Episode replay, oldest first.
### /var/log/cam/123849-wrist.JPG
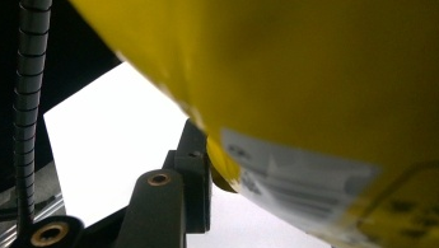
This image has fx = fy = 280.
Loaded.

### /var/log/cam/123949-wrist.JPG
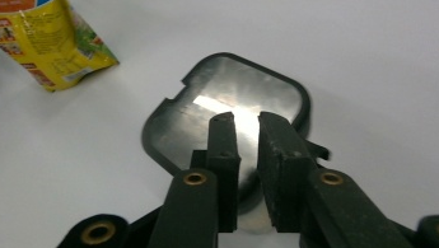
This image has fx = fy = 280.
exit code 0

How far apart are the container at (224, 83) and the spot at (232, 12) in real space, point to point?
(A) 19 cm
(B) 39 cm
(A) 19 cm
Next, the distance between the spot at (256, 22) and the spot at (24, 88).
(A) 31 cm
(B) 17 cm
(A) 31 cm
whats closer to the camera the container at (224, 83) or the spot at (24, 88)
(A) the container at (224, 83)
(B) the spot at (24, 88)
(A) the container at (224, 83)
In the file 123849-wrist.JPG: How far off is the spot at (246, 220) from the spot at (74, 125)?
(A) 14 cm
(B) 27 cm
(B) 27 cm
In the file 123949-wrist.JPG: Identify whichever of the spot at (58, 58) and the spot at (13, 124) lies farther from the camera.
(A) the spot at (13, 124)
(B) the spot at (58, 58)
(A) the spot at (13, 124)
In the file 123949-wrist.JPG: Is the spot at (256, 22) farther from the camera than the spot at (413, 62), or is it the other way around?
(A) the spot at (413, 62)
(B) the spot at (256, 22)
(B) the spot at (256, 22)
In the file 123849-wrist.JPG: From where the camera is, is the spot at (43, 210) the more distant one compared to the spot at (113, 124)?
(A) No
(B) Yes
(B) Yes
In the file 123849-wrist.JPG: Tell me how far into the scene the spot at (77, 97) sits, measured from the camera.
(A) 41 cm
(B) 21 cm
(A) 41 cm
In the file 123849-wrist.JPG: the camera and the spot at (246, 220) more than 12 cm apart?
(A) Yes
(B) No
(A) Yes
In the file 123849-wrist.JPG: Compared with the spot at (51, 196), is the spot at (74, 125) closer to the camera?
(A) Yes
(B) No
(A) Yes
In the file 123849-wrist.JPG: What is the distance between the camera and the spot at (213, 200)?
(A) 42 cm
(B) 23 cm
(B) 23 cm
